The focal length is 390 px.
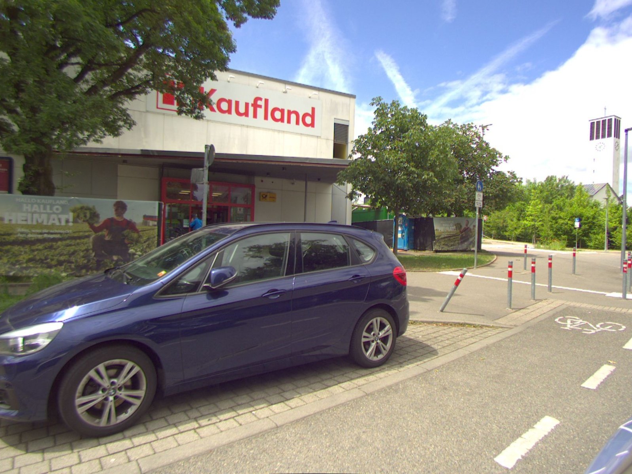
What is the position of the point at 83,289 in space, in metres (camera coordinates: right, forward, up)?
(-1.88, 3.18, -0.41)

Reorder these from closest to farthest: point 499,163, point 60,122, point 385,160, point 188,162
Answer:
point 60,122 → point 385,160 → point 188,162 → point 499,163

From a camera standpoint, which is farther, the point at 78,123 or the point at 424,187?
the point at 424,187

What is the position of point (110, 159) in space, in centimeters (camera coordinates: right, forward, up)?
(-1073, 2041, 389)

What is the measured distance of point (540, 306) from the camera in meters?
7.95

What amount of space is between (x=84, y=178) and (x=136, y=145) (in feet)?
10.3

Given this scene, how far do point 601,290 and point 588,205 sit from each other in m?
44.1

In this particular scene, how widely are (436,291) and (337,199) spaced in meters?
17.9

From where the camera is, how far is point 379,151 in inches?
650

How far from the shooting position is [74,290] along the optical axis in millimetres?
3183

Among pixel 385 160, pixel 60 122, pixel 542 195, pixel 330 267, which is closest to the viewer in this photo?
pixel 330 267

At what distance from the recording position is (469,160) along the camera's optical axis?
2219cm

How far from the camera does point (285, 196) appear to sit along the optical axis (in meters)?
25.2

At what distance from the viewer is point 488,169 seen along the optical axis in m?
22.4

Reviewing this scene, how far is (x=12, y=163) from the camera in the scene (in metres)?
19.1

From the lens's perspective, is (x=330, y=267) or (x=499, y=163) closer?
(x=330, y=267)

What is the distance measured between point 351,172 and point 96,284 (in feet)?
44.5

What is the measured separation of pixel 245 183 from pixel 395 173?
8.74 metres

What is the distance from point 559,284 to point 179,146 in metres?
19.6

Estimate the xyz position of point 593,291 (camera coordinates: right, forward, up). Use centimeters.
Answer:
(698, 987, -133)

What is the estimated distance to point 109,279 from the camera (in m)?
3.37

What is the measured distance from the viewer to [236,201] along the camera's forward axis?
2594cm
